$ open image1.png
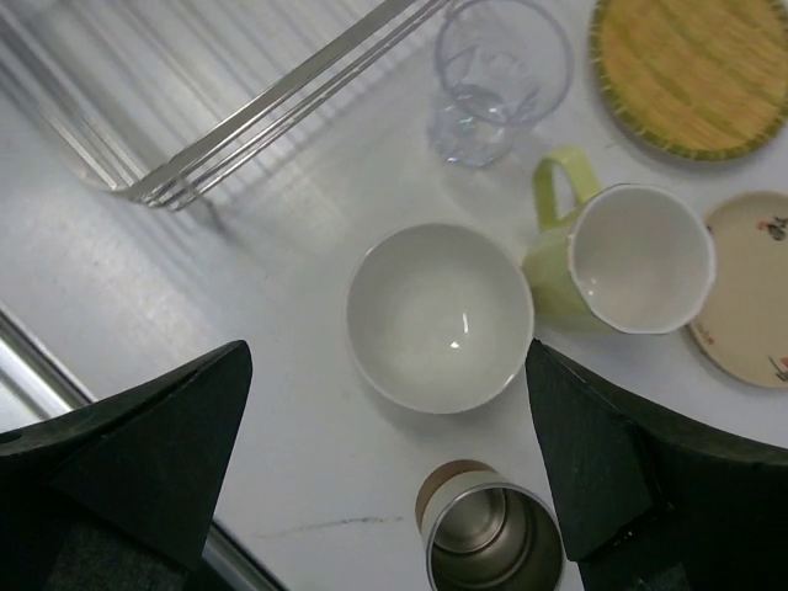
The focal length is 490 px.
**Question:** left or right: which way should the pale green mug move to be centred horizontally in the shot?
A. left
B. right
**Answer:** A

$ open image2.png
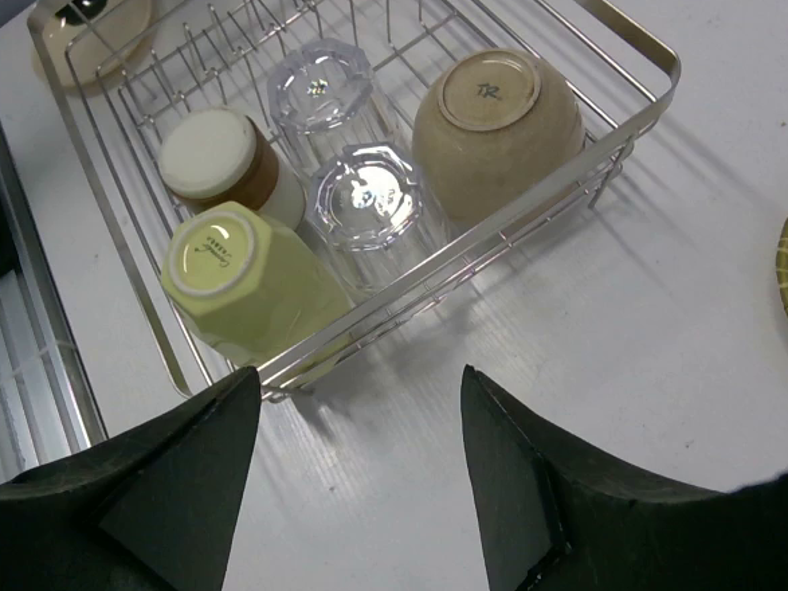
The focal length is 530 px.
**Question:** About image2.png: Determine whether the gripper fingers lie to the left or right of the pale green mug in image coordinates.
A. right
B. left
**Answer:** A

